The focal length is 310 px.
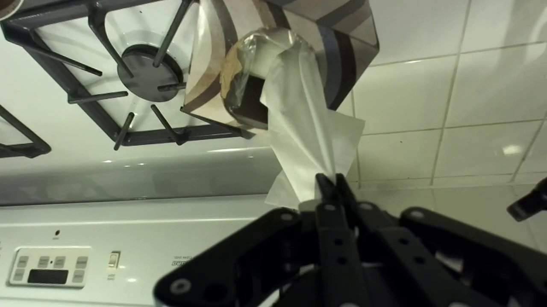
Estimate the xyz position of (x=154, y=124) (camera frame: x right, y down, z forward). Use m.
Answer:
(-0.195, -0.050, 0.504)

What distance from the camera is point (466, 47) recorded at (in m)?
0.32

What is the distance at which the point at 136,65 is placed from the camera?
404 mm

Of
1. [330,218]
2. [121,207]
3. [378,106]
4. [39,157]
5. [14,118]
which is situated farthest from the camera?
[39,157]

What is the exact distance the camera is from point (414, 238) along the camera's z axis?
0.10 metres

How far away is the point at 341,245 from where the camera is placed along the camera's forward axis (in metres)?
0.10

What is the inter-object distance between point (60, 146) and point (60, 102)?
127mm

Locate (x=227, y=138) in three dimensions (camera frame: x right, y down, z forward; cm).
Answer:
(-7.6, -2.7, 49.0)

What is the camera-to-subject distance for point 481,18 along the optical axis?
0.979 feet

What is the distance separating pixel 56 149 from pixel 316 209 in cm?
61.3

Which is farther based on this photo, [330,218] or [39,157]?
[39,157]

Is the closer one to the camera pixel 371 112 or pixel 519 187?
pixel 371 112

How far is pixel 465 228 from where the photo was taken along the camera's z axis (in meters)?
0.11

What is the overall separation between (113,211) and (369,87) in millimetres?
392

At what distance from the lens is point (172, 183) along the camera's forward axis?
0.61 metres

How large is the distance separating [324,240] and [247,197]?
0.32 m

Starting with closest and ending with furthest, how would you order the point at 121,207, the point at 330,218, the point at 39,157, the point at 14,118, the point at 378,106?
the point at 330,218 → the point at 378,106 → the point at 121,207 → the point at 14,118 → the point at 39,157

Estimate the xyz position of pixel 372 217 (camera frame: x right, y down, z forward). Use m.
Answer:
(0.037, 0.024, 0.121)

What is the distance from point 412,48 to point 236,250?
314 millimetres

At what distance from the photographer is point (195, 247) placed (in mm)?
401

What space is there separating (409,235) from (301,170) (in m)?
0.08

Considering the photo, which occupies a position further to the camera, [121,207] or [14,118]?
[14,118]

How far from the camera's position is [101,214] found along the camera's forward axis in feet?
1.50
